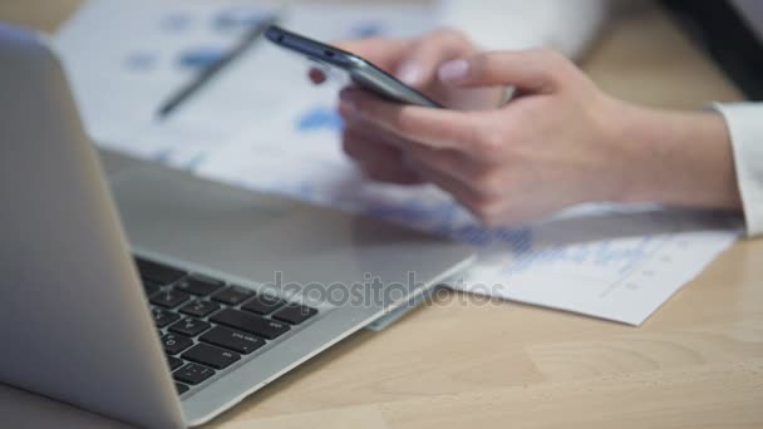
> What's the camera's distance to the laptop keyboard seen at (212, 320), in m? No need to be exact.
0.72 meters
